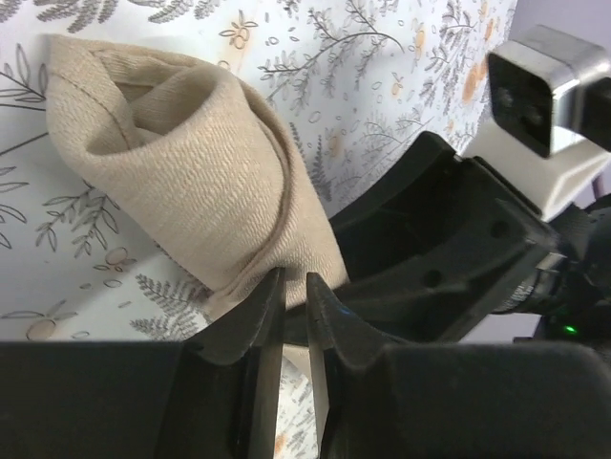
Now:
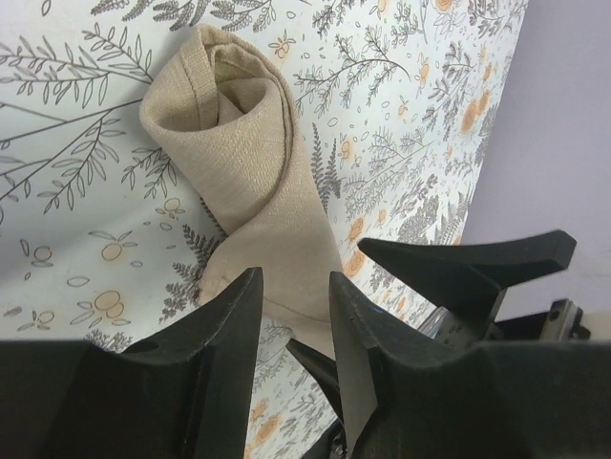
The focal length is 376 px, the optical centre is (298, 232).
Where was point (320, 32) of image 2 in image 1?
[288, 8]
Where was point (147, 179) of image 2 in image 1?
[74, 234]
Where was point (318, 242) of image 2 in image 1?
moved
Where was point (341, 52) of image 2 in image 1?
[317, 30]
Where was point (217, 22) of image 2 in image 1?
[141, 11]
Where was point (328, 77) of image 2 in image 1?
[305, 64]
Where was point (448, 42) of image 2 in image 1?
[445, 1]
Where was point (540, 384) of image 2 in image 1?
on the gripper
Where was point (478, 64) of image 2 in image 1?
[479, 22]
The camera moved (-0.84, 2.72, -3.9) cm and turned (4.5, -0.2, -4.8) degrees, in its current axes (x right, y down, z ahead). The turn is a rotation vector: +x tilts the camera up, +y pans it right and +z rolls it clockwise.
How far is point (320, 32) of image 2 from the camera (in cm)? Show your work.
Match in image 1: (288, 8)
Lens distortion: small
Without the rotation = (288, 8) rotated by (-4.5, 0.2, 4.8) degrees = (306, 46)
Disparity in x = 306 - 320 = -14 px
Pixels from centre = 306 - 298 = 8 px
Depth = (focal length * move right - pixels from centre * move ahead) / disparity = (376 * (-0.84) - 8 * (-3.9)) / (-14) = (-315.84 - (-31.2)) / (-14) = -284.64 / (-14) = 20.3 cm
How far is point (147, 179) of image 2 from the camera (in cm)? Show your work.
Match in image 1: (74, 234)
Lens distortion: small
Without the rotation = (74, 234) rotated by (-4.5, 0.2, 4.8) degrees = (75, 245)
Disparity in x = 75 - 147 = -72 px
Pixels from centre = 75 - 298 = -223 px
Depth = (focal length * move right - pixels from centre * move ahead) / disparity = (376 * (-0.84) - (-223) * (-3.9)) / (-72) = (-315.84 - 869.7) / (-72) = -1185.54 / (-72) = 16.5 cm
